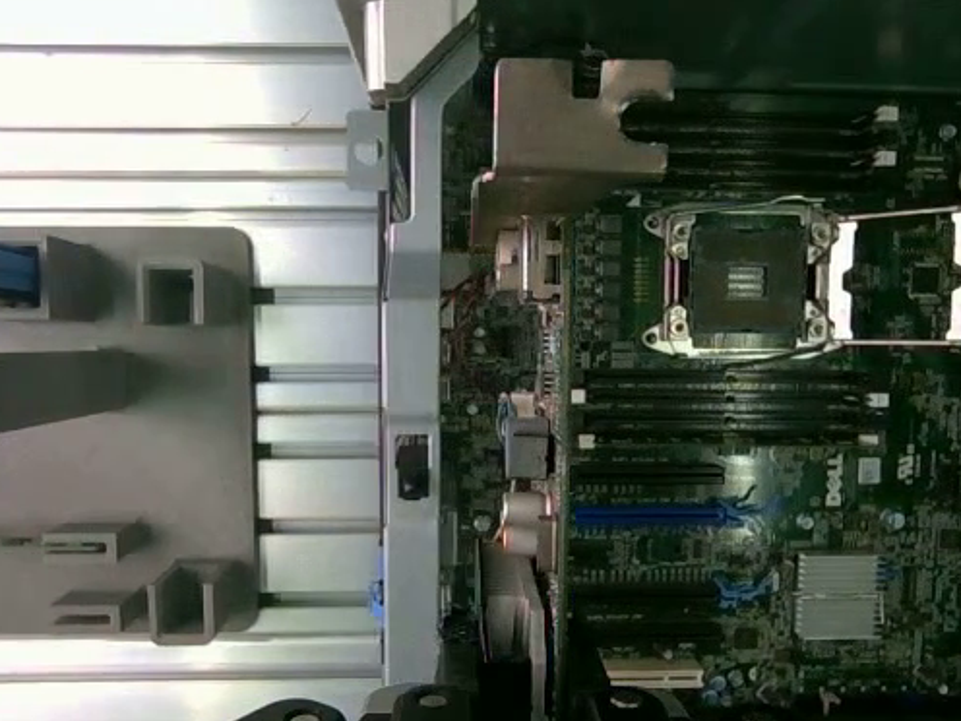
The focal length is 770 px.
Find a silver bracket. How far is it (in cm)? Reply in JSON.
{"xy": [363, 126], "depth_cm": 23.3}
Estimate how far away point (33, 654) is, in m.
0.399
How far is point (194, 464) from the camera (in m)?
0.389
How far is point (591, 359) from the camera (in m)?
0.376
